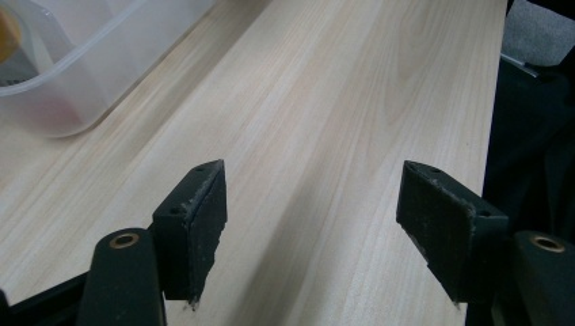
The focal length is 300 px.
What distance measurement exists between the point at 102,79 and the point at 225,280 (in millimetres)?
116

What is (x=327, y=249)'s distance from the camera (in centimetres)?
15.3

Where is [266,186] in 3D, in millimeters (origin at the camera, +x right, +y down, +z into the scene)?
(-12, 13, 164)

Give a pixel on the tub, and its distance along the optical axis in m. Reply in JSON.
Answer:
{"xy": [61, 75], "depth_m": 0.121}

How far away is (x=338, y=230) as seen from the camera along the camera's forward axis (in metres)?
0.158

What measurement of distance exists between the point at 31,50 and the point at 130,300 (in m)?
0.125

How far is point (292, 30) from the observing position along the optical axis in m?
0.217

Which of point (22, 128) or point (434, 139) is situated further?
point (434, 139)

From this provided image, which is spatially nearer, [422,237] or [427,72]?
[422,237]

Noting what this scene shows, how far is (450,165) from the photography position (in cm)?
18.5

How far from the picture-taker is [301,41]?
21.4 cm

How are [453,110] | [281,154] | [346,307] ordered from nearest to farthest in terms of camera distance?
[346,307] < [281,154] < [453,110]

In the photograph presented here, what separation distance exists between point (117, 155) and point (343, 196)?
0.417ft

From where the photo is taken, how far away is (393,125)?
0.193 metres

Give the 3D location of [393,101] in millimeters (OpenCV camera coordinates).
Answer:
(73, -43, 202)

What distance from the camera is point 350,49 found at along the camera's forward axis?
217 mm

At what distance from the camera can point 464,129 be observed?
199 mm
